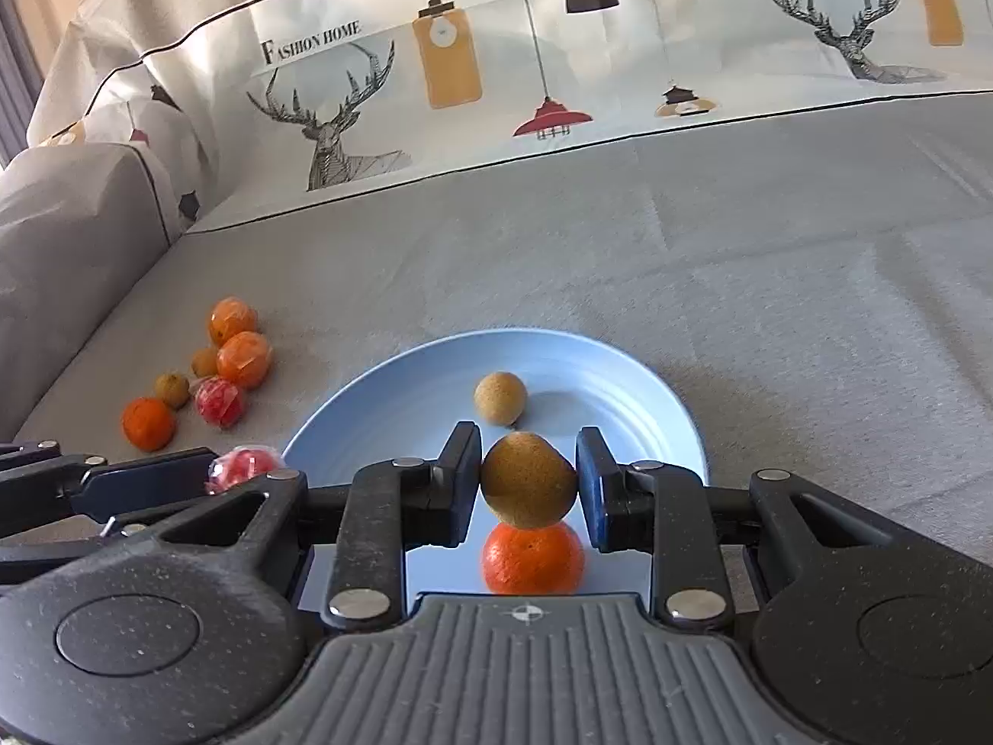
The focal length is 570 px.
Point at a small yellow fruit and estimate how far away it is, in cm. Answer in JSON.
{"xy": [498, 393], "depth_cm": 27.1}
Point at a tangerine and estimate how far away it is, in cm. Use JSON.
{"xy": [524, 562], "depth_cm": 19.0}
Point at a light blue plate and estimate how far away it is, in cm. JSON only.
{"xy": [401, 411], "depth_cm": 29.4}
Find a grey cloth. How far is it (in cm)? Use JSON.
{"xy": [897, 304], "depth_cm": 28.1}
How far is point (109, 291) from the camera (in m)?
0.445
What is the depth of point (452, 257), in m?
0.421
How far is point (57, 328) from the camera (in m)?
0.372
